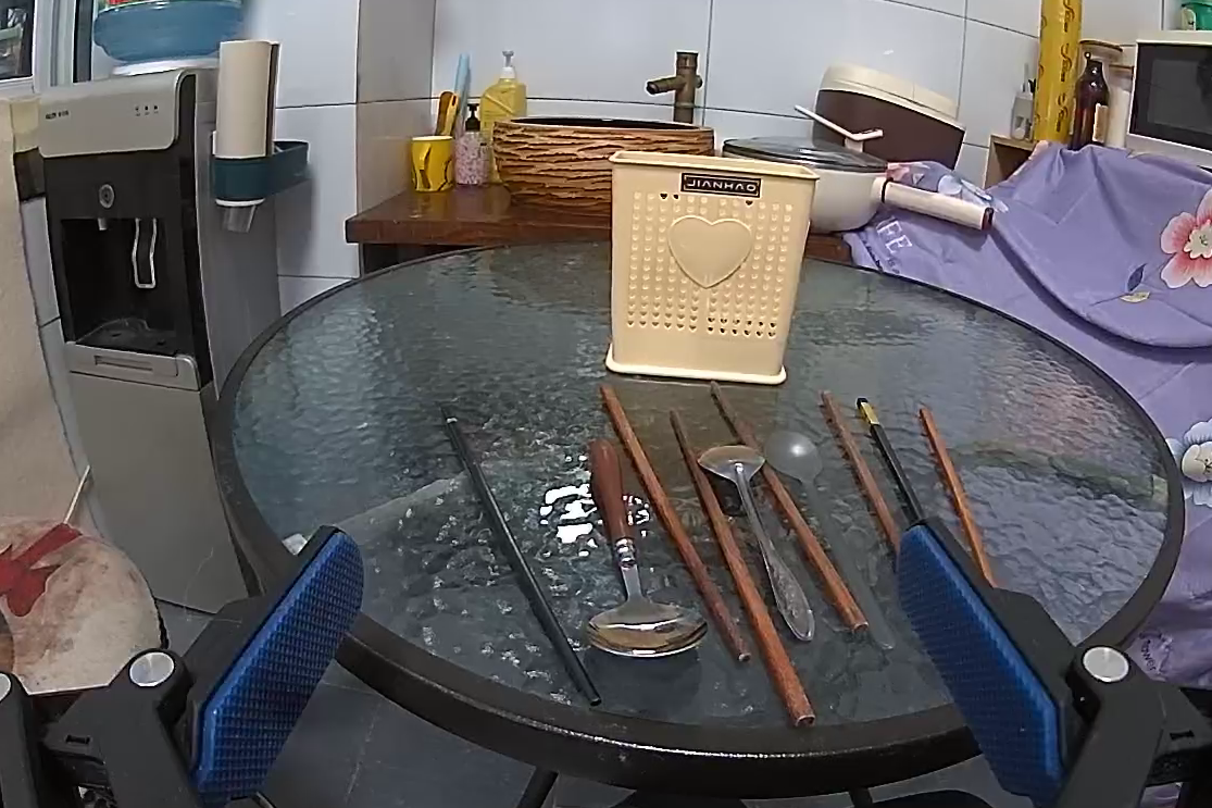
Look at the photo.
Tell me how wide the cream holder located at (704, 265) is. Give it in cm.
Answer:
13.3 cm
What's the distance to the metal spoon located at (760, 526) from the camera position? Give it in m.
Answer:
Somewhere near 0.313 m.
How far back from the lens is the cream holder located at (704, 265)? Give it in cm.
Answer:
Close to 46.0 cm.
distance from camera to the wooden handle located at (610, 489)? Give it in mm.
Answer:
That's 331 mm.
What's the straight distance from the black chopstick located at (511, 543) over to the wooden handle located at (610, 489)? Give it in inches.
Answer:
Around 2.3 in, point to point.
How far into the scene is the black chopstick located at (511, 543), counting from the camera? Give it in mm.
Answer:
299 mm or so.
